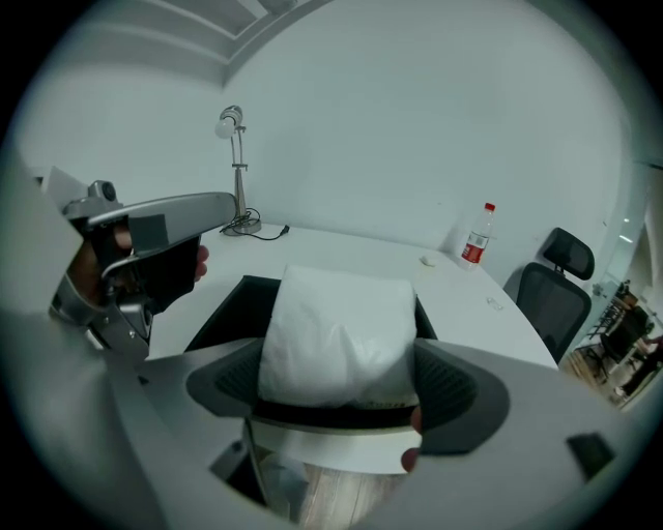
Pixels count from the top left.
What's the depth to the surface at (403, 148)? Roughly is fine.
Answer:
Looks like 43 centimeters.
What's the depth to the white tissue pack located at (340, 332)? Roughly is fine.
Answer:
Looks like 7 centimeters.
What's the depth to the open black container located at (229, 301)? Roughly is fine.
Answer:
Looks like 13 centimeters.
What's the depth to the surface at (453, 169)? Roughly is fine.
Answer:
Looks like 42 centimeters.
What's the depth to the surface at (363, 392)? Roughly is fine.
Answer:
Looks like 6 centimeters.
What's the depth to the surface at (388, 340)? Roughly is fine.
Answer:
Looks like 7 centimeters.
